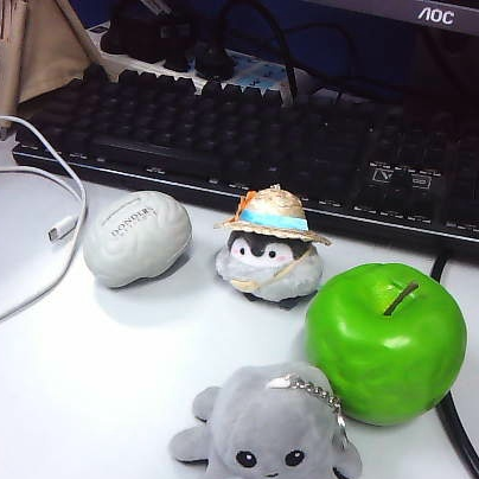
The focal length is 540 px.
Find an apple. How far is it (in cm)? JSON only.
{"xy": [387, 332], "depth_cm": 24.6}
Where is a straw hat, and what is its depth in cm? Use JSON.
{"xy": [268, 212], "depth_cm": 32.4}
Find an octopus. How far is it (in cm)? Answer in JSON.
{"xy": [270, 439], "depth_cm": 22.6}
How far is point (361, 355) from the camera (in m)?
0.247
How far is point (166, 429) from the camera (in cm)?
28.2
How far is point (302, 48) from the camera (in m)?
0.574
